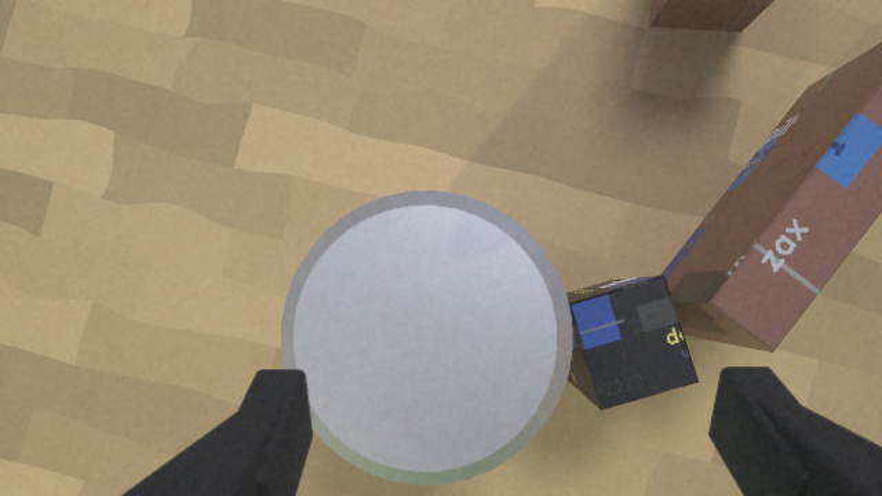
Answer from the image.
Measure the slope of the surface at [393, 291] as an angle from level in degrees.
0 degrees.
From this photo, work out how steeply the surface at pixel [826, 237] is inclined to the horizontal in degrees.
0 degrees.
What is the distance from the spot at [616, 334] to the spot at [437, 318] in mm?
72 millimeters.
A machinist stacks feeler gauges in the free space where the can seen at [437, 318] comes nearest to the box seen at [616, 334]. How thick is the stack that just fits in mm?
7 millimeters.
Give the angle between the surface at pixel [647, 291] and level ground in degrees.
1 degree.
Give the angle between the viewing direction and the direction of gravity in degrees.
5 degrees.
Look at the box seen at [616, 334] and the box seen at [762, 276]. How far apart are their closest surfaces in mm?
9 millimeters.
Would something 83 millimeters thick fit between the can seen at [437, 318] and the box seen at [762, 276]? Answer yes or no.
No.
